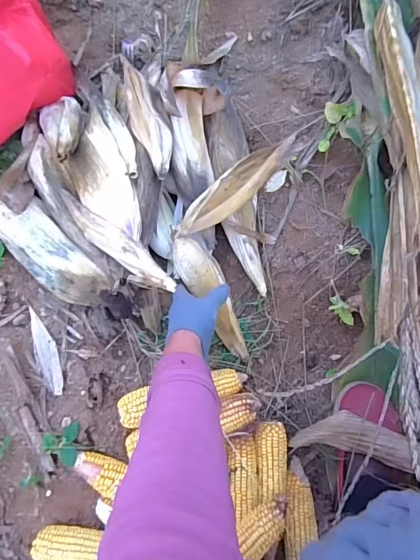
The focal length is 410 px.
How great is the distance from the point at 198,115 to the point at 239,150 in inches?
3.05

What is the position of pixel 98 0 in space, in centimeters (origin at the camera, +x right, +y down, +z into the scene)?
(-20.4, -51.2, 74.5)

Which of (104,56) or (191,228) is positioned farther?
(104,56)

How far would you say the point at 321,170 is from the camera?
62.1 centimetres

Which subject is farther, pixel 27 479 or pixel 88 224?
pixel 27 479

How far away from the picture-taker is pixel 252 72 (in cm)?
66.9

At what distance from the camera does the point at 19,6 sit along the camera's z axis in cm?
55.3

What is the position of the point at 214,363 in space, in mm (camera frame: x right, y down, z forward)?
(7, 131, 638)

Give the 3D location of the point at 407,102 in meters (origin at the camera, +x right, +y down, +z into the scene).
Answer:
(0.200, -0.180, 0.412)

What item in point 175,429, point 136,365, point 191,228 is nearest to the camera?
point 175,429

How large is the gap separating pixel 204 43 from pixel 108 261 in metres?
0.412

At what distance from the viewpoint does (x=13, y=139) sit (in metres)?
0.610

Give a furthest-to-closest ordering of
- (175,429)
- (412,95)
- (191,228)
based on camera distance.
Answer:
(191,228) > (412,95) > (175,429)

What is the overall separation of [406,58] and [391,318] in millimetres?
287

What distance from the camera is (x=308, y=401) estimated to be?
0.659 meters

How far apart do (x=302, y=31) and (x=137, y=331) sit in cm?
54.5

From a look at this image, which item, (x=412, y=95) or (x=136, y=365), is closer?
(x=412, y=95)

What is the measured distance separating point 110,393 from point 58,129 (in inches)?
14.58

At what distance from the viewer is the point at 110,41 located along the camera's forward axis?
2.395ft

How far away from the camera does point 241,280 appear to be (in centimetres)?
66.5

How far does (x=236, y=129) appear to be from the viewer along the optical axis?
61.6 cm

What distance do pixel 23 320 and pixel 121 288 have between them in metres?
0.159

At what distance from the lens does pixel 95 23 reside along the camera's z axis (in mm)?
735
